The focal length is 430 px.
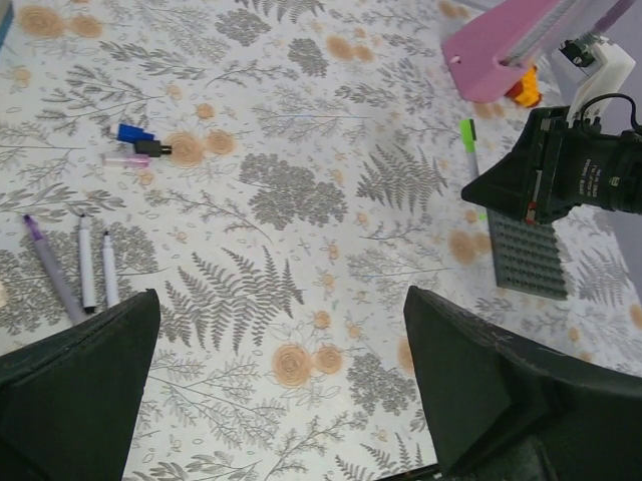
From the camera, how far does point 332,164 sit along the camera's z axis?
0.514 m

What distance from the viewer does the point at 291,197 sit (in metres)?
0.469

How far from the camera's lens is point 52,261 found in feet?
1.062

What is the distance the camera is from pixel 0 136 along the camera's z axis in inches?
13.59

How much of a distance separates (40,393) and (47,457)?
0.042ft

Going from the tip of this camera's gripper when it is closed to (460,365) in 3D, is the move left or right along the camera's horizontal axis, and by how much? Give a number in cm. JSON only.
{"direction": "right", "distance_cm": 4.6}

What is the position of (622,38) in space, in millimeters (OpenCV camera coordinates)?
(541, -364, 816)

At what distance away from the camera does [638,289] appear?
776 millimetres

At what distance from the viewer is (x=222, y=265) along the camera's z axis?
1.327 feet

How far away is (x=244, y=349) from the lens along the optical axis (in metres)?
0.388

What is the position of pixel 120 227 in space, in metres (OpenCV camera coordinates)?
(-0.178, -0.011, 0.370)

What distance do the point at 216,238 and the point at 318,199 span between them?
5.19 inches

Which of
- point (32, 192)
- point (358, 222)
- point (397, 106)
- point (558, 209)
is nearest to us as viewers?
point (32, 192)

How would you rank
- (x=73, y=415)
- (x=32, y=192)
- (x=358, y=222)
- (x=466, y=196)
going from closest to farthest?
(x=73, y=415)
(x=32, y=192)
(x=466, y=196)
(x=358, y=222)

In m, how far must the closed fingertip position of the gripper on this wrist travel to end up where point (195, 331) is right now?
0.251

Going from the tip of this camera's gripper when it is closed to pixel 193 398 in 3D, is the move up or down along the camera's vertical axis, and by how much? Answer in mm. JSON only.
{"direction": "down", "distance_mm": 112}

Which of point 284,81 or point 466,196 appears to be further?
point 284,81

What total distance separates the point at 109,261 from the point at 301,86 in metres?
0.317

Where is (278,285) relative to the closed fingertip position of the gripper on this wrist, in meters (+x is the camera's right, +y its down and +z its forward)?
(-0.029, 0.024, 0.278)

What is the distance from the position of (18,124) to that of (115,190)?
0.322ft

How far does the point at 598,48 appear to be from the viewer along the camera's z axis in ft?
1.151

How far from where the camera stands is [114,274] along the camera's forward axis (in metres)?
0.348

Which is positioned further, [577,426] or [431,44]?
[431,44]

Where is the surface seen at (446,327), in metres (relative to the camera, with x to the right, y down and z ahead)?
(0.032, 0.022, 0.113)

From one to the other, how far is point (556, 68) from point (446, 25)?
0.951ft

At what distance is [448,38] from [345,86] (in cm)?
27.5

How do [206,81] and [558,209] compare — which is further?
[206,81]
